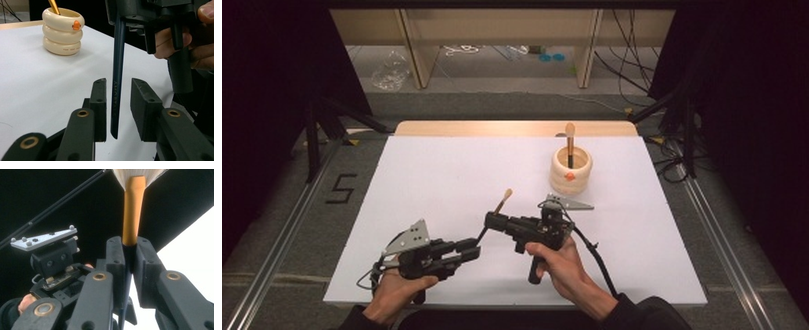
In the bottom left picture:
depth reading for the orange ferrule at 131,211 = 8.5 centimeters.
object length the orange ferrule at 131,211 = 3.9 centimeters.
